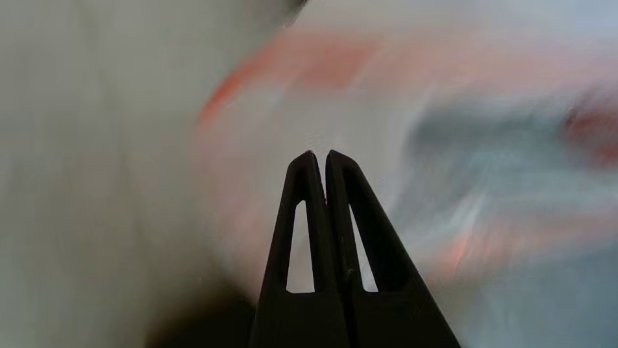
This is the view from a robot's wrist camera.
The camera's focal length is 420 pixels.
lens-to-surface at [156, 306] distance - 24 inches
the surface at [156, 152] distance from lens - 19 inches
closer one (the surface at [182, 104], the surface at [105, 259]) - the surface at [182, 104]
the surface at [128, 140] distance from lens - 19 inches
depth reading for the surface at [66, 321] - 24 inches
